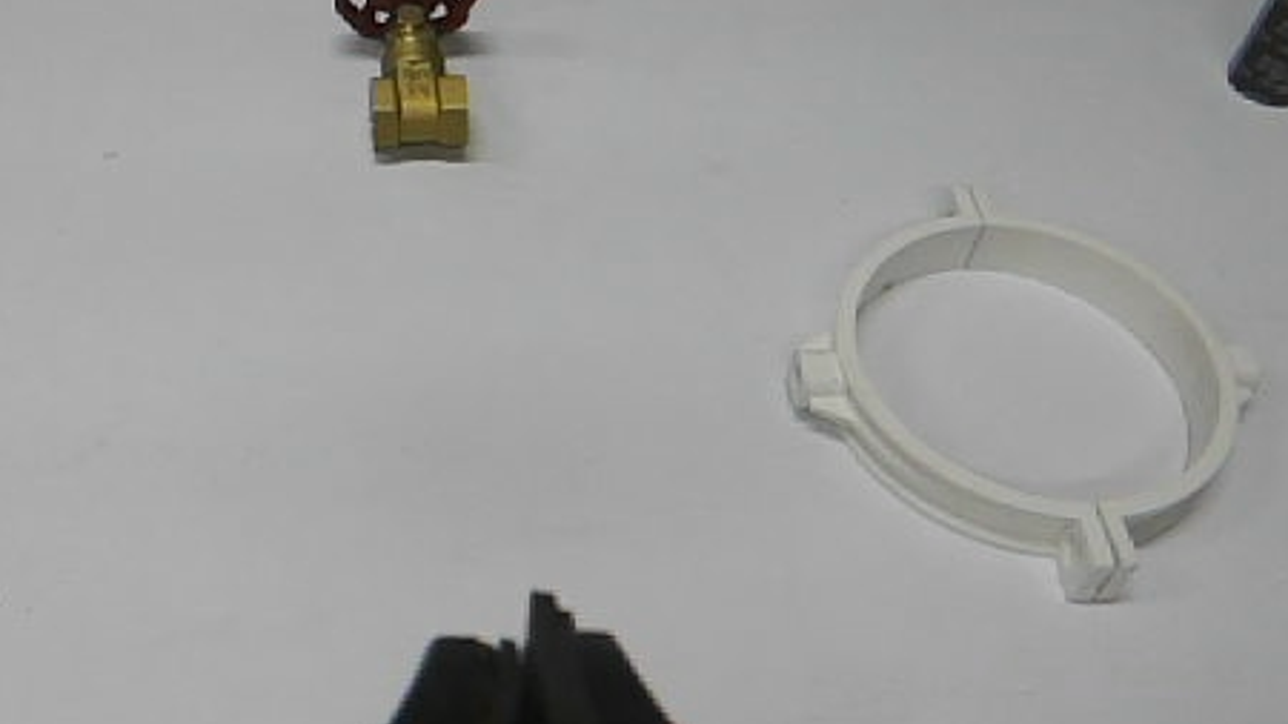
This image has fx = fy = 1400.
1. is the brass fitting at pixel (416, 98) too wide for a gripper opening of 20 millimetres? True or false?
True
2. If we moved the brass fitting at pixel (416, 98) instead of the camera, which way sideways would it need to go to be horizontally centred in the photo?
Right
